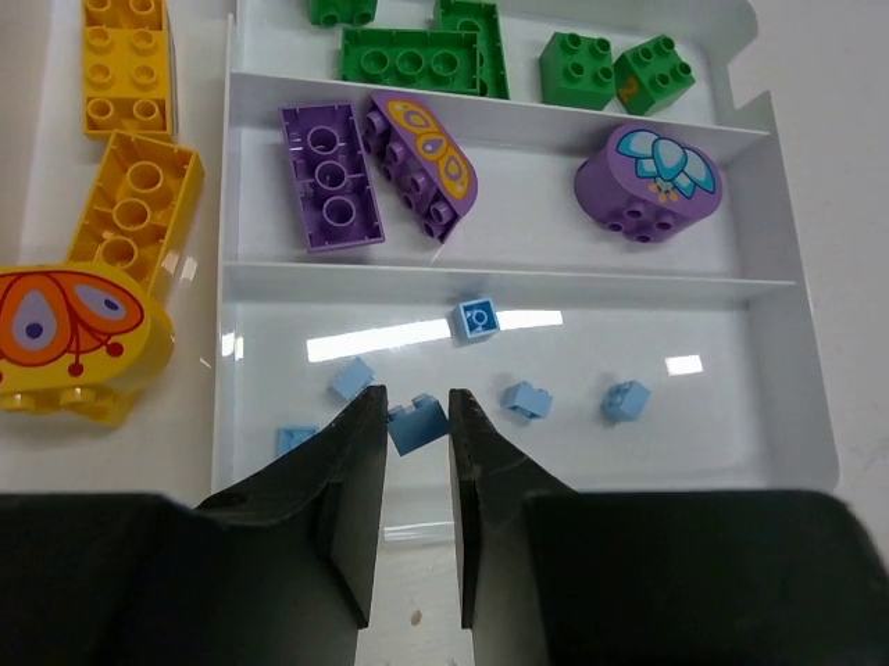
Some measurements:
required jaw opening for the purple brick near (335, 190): 3.0 centimeters
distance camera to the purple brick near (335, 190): 22.2 centimeters
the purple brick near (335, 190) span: 6.2 centimeters
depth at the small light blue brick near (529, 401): 23.5 centimeters
